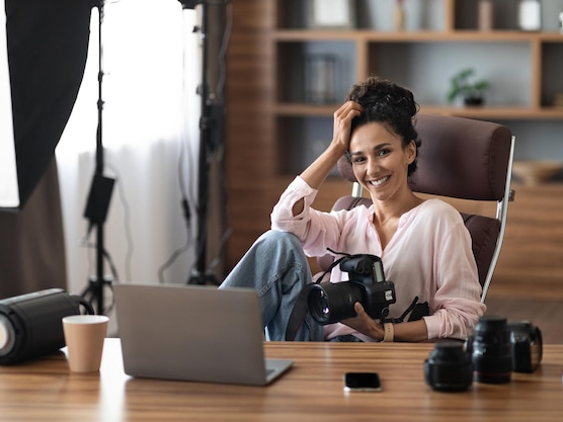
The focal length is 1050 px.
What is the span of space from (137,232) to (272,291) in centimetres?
242

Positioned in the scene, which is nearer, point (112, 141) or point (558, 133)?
point (112, 141)

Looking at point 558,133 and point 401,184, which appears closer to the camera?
point 401,184

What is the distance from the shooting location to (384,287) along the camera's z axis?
7.15ft

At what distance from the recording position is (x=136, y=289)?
1.65 m

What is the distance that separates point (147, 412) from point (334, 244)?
123cm

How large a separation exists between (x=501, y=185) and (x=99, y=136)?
151 centimetres

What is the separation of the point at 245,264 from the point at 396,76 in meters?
3.67

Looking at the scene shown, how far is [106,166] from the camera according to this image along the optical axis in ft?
14.4

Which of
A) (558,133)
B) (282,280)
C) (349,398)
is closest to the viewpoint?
(349,398)

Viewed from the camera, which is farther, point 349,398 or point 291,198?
point 291,198

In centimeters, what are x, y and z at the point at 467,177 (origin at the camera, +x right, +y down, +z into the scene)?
(47, -8, 266)

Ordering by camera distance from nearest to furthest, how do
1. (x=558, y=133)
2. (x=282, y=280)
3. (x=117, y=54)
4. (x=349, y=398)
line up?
(x=349, y=398) → (x=282, y=280) → (x=117, y=54) → (x=558, y=133)

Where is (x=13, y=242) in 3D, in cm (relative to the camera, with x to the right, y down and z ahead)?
(-90, 11, 354)

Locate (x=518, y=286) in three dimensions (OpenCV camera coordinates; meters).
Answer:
(1.20, 0.38, 5.32)

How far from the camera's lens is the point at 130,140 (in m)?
4.51

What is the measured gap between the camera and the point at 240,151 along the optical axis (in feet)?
18.6

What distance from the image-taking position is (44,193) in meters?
3.68

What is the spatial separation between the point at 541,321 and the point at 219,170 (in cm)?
186

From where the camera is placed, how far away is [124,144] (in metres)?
4.45

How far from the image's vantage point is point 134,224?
461cm

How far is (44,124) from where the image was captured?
2.93m

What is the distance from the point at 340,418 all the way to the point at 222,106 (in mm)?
3200
